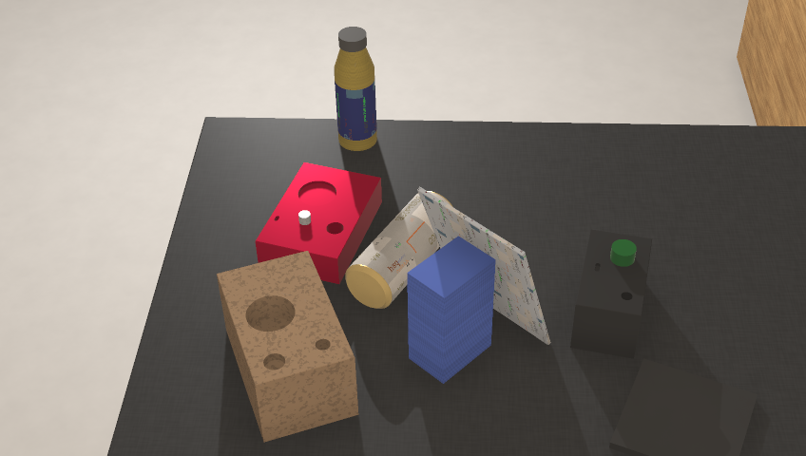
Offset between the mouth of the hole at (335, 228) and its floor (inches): 0.5
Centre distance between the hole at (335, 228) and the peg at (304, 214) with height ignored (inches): 1.3
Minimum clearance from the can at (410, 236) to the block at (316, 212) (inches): 0.6
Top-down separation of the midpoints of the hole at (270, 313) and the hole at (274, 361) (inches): 2.2
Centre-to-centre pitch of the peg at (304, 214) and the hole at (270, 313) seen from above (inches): 6.6
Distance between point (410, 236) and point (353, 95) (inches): 8.2
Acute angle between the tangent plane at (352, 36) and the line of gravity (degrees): 89
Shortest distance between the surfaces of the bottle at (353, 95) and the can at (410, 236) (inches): 5.3
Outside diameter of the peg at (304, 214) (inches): 0.5
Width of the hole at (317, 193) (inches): 1.6
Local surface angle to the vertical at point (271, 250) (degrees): 1
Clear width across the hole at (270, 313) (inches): 1.7
